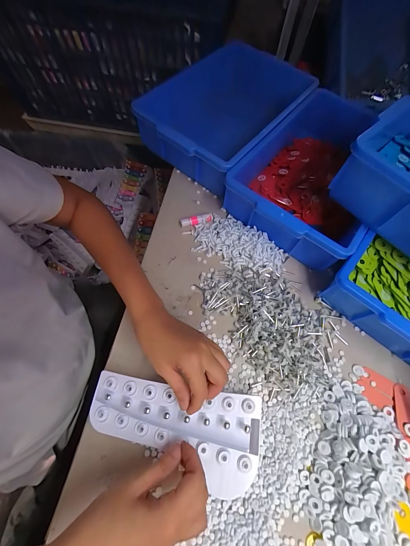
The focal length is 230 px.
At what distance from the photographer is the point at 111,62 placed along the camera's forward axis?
797 millimetres

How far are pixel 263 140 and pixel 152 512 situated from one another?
559 mm

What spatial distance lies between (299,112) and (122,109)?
77.0 centimetres

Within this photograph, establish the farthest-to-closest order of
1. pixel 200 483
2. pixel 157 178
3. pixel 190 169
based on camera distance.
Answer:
pixel 157 178 > pixel 190 169 > pixel 200 483

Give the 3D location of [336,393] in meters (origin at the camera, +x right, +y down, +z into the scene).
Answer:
(0.202, 0.185, 0.356)

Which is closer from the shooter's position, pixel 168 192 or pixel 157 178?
pixel 168 192

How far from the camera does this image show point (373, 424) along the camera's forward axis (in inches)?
13.01

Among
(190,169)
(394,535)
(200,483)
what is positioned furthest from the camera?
(190,169)

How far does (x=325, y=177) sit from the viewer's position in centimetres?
51.9

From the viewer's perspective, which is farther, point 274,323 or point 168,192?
point 168,192

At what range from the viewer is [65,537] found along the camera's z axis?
214mm

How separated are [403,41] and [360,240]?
0.82 meters

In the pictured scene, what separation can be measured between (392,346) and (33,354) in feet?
1.76

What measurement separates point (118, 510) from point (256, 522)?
0.19m

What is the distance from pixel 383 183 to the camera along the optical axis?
1.031 ft

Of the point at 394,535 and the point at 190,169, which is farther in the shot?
the point at 190,169

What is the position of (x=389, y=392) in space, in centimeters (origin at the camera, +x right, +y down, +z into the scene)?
(29.4, 19.0, 37.1)

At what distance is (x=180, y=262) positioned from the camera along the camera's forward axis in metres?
0.44

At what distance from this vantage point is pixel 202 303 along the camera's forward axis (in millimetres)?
411

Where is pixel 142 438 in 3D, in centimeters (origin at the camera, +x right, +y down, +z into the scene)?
(-8.1, 21.4, 30.1)

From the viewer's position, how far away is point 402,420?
1.151ft

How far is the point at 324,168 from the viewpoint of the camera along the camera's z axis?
1.746ft

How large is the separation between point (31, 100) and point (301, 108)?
3.472 ft
